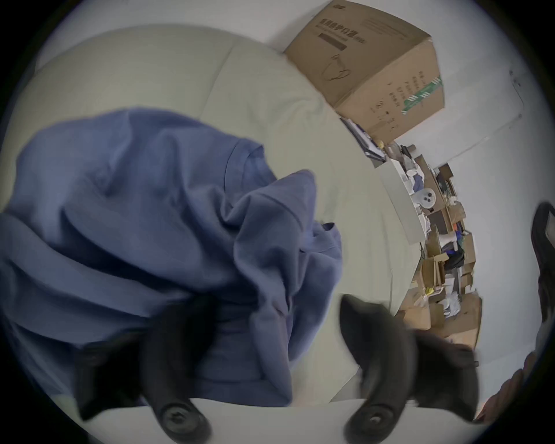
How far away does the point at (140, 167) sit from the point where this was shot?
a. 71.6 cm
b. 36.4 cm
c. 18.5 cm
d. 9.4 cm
d
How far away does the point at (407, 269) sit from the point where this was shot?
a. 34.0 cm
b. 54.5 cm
a
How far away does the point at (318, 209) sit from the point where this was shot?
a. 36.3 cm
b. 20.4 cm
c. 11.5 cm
b
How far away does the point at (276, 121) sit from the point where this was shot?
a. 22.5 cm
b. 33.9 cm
a
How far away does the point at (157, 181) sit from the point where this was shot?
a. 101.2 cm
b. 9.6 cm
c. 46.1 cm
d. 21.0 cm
b
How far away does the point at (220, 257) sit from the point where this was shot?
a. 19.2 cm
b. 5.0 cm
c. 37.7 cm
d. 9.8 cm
d
